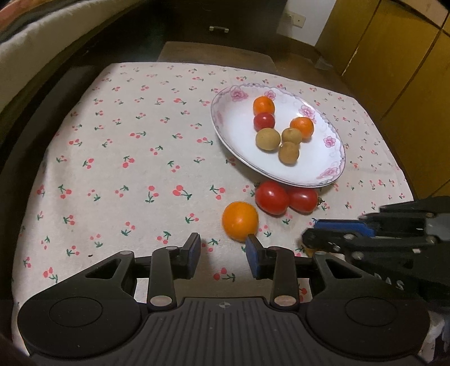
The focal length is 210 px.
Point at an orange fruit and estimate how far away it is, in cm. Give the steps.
Location: (239, 218)
Endpoints: (236, 240), (244, 202)
Apparent size = sqrt((244 - 236)**2 + (240 - 202)**2) = 39 px
Actual size ~ 3.4 cm
Depth = focal length * actual size / apparent size = 210 * 3.4 / 39 = 18.3 cm
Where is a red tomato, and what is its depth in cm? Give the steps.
Location: (270, 196)
Endpoints: (257, 187), (287, 208)
Apparent size = sqrt((287 - 257)**2 + (208 - 187)**2) = 37 px
Actual size ~ 3.6 cm
Depth = focal length * actual size / apparent size = 210 * 3.6 / 37 = 20.4 cm
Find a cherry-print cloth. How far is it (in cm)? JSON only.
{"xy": [136, 171], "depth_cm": 20.5}
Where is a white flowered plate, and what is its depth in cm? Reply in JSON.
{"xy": [321, 163], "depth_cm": 25.8}
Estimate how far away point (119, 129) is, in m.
0.23
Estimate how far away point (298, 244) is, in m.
0.20
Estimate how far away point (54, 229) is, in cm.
14.5
